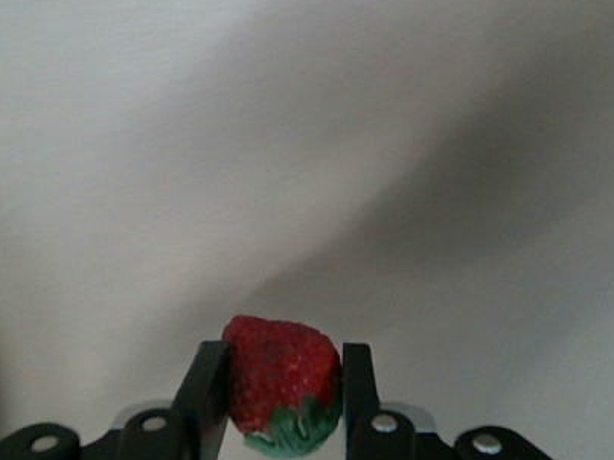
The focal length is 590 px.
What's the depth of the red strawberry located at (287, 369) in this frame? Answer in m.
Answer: The camera is 0.138 m from the red strawberry located at (287, 369).
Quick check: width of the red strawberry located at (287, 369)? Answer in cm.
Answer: Looks like 2.5 cm.
